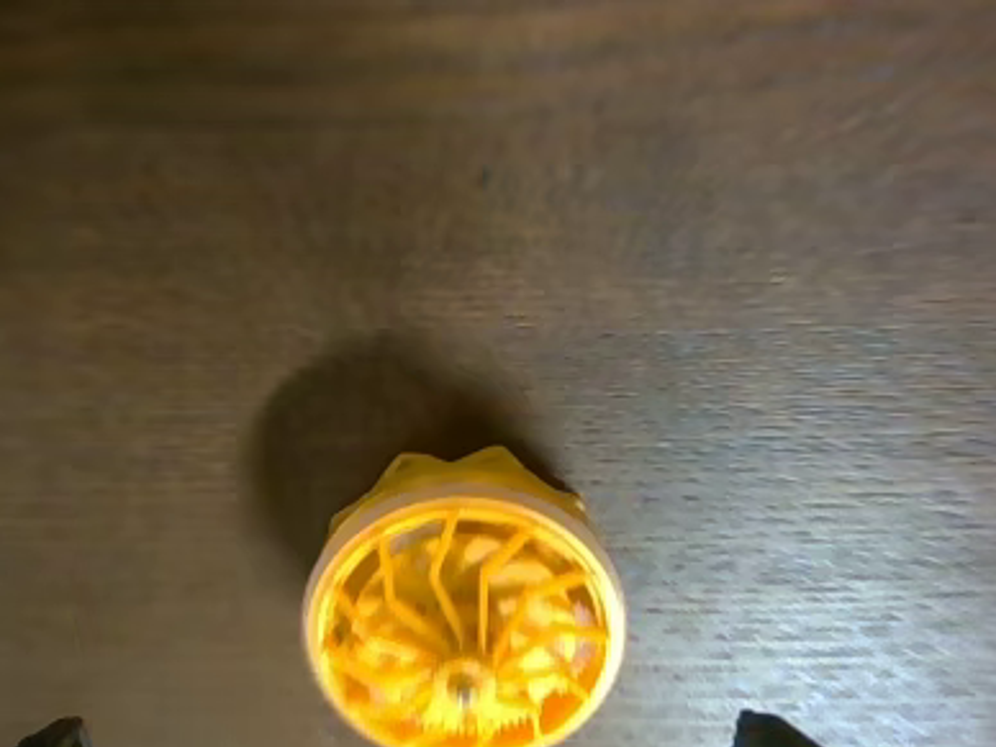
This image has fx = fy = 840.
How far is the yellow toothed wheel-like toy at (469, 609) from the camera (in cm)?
13.3
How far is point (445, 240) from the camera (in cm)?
13.4
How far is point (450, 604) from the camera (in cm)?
12.9
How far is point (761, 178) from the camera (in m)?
0.128
